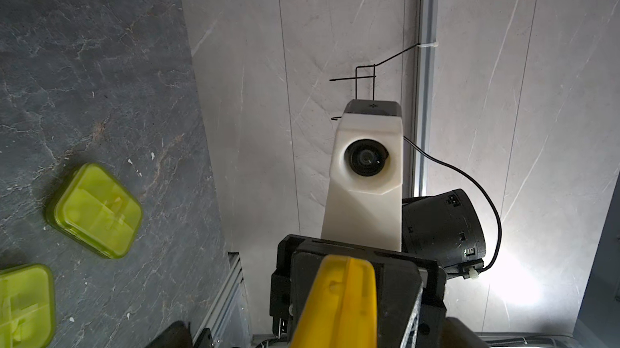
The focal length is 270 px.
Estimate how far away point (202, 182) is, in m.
0.556
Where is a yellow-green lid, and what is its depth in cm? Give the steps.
Location: (96, 210)
Endpoints: (64, 186), (134, 238)
Size in pixels = √((134 − 64)² + (238 − 186)²) = 87 px
True size ≈ 9.1 cm
Distance from the camera = focal length × true size ÷ size in pixels = 270 × 9.1 ÷ 87 = 28.2 cm
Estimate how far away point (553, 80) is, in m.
0.565
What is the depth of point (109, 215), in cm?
29.6
